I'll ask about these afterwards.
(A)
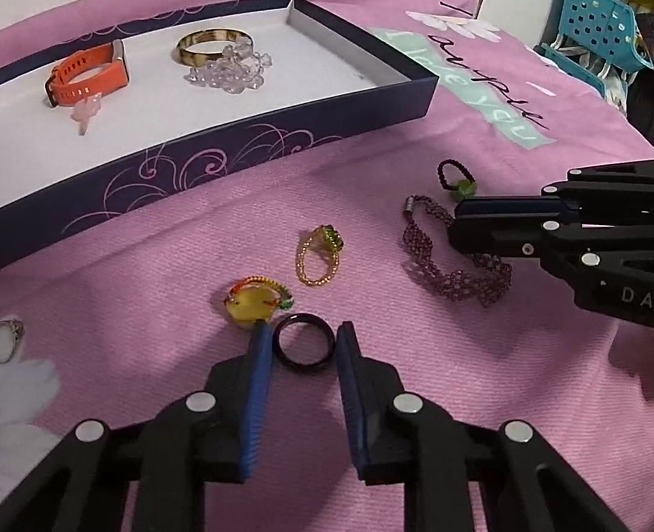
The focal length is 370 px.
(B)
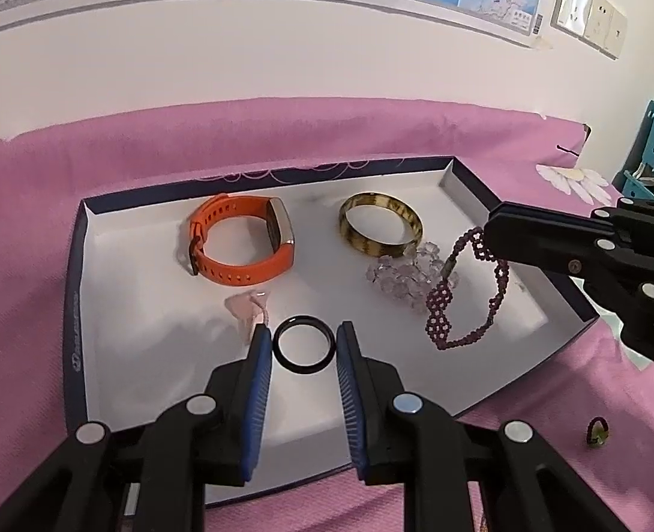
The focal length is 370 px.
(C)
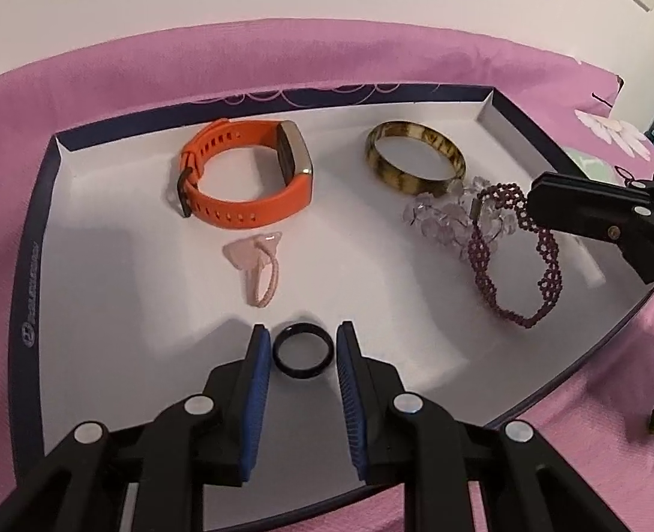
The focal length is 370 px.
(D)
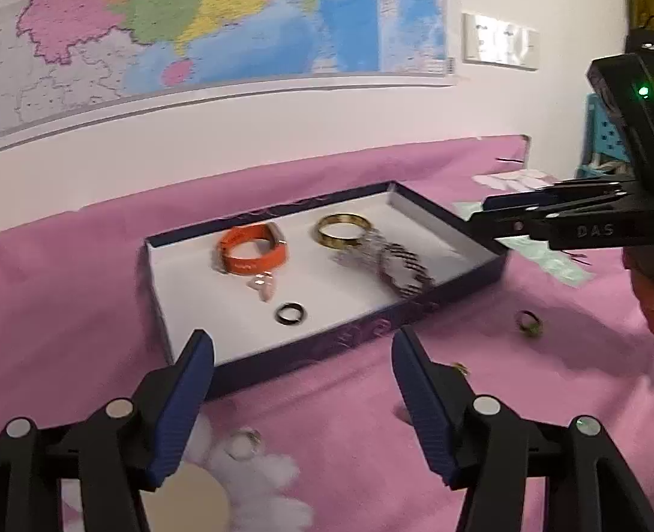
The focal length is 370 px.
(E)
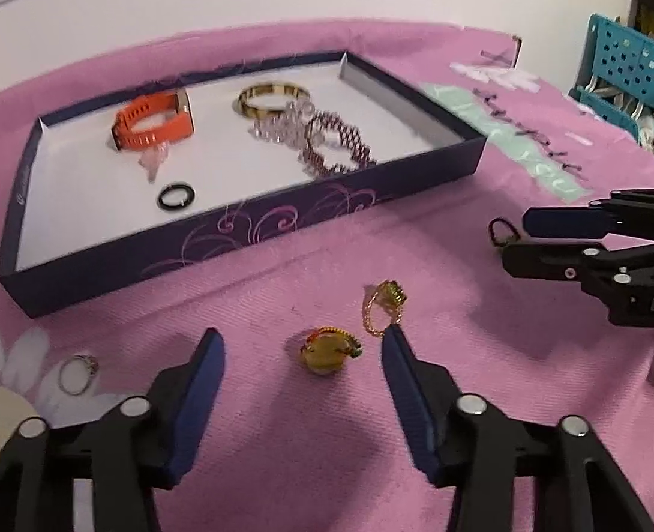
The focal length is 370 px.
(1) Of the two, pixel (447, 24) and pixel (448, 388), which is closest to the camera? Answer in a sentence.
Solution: Pixel (447, 24) and pixel (448, 388) differ in depth, and the closer of them is pixel (448, 388).
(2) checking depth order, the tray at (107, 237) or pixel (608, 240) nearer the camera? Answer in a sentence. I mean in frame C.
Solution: Looking at the tray at (107, 237) and pixel (608, 240), what sits nearer the lens is pixel (608, 240).
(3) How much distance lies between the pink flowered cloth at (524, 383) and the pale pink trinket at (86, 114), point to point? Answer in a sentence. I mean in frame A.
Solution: The vector from the pink flowered cloth at (524, 383) to the pale pink trinket at (86, 114) has a length of 0.273 m.
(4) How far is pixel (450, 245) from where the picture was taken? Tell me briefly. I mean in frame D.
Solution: From the lens, pixel (450, 245) is about 0.376 m away.
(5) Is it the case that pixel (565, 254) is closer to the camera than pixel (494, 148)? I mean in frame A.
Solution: Yes.
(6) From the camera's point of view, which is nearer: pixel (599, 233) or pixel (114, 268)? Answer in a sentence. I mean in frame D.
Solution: In the comparison between pixel (599, 233) and pixel (114, 268), the closer to the camera is pixel (599, 233).
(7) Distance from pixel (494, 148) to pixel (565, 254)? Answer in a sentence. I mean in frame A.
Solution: The real-world distance between pixel (565, 254) and pixel (494, 148) is approximately 0.131 m.
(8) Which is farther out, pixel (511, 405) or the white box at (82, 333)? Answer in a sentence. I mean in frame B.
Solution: Of the two, pixel (511, 405) and the white box at (82, 333), the farther is pixel (511, 405).
